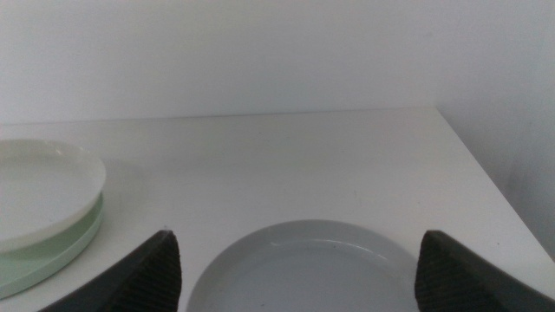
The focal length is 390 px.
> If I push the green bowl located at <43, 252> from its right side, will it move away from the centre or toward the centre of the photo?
away from the centre
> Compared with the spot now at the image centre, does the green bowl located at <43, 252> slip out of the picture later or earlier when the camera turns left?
later
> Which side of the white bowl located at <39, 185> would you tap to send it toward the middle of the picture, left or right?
left
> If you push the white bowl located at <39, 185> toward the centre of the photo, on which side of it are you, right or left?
left
